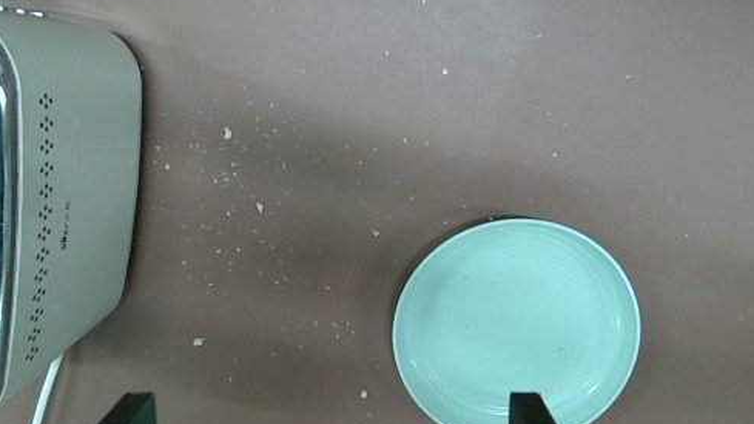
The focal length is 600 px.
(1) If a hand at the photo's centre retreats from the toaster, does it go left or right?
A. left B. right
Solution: B
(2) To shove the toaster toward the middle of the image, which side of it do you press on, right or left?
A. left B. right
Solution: A
